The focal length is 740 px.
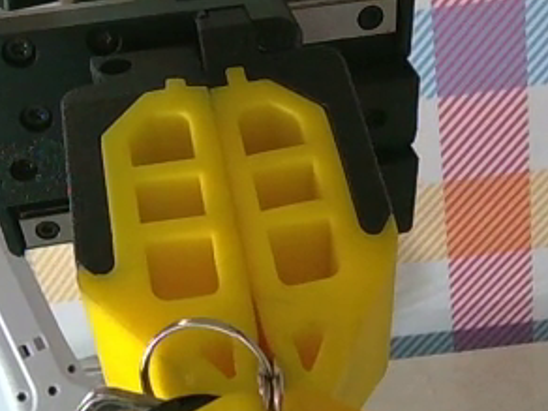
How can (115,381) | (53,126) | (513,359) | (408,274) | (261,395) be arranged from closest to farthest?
(261,395)
(115,381)
(53,126)
(513,359)
(408,274)

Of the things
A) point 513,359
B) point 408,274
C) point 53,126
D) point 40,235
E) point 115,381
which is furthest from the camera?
point 408,274

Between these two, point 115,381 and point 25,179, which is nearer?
point 115,381

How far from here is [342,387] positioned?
10.8 centimetres

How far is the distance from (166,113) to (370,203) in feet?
0.12

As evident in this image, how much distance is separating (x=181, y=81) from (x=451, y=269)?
69.5cm

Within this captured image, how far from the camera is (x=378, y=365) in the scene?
119 millimetres

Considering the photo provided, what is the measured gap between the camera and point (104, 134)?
0.12 m

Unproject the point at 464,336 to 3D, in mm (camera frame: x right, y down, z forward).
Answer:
(209, 143, 821)

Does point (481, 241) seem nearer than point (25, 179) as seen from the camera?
No

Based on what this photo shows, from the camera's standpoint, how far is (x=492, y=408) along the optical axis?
2.208 ft

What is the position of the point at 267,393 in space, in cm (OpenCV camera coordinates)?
(-0.1, 2.5, 10.1)

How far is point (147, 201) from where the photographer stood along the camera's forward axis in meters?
0.12

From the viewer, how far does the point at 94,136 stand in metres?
0.12

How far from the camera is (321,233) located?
11.7cm

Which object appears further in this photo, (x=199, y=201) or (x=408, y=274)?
(x=408, y=274)

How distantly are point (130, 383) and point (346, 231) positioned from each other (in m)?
0.04

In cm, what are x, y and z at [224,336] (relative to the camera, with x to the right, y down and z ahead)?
(-0.7, 1.9, 10.7)

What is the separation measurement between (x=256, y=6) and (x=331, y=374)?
72 millimetres

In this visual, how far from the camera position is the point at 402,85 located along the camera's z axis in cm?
16.7

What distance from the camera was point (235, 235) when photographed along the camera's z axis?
11.4 centimetres

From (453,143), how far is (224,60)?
0.63 m

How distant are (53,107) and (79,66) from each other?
1.1cm
